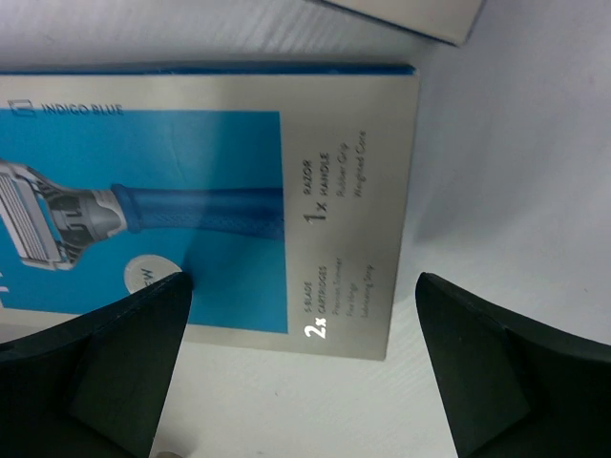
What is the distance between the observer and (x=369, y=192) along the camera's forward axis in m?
0.120

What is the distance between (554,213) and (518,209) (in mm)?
14

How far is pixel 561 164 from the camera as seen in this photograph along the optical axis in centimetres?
13.8

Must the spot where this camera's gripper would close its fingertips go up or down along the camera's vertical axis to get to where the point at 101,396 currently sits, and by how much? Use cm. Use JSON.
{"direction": "down", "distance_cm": 2.1}

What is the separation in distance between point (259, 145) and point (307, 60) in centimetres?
4.1

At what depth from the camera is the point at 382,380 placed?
205 mm

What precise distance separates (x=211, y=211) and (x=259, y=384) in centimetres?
13.2

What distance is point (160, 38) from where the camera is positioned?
0.137 metres

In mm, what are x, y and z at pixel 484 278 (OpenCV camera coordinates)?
(81, 23, 167)

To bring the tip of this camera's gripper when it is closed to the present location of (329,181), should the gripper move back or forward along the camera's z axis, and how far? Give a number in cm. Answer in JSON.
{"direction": "back", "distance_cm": 3.0}

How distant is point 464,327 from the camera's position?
103 millimetres

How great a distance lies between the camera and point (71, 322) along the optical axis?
0.094 metres

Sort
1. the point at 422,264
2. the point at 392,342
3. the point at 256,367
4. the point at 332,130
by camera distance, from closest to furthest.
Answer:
the point at 332,130 → the point at 422,264 → the point at 392,342 → the point at 256,367

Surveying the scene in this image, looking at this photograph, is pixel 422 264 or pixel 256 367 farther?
pixel 256 367

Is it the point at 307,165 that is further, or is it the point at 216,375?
the point at 216,375

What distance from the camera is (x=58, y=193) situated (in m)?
0.135

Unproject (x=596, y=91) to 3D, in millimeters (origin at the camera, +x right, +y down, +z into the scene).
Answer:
(99, -46, 125)

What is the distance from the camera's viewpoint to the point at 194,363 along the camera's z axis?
0.716 feet

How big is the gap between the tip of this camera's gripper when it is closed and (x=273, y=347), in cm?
3.3

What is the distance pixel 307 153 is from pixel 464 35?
53 millimetres

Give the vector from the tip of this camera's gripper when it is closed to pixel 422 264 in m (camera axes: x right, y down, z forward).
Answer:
(0.056, -0.002, 0.018)

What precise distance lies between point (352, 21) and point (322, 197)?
0.200 feet

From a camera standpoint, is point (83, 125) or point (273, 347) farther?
point (273, 347)

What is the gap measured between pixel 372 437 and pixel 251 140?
20.2 centimetres

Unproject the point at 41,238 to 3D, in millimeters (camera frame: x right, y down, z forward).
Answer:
(-103, 4, 146)

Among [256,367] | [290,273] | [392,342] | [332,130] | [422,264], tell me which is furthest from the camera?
[256,367]

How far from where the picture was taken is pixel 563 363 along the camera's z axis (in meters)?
0.063
